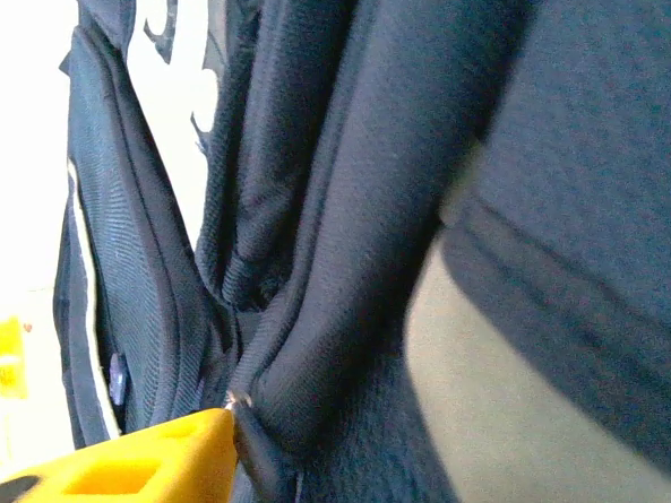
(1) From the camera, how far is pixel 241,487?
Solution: 9.4 centimetres
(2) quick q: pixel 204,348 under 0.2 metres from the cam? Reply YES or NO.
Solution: YES
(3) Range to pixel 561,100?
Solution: 6.1 centimetres
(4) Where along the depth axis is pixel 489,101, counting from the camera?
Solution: 7.2 centimetres
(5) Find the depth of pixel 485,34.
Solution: 6.8 centimetres
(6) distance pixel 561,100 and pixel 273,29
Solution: 5.5 centimetres
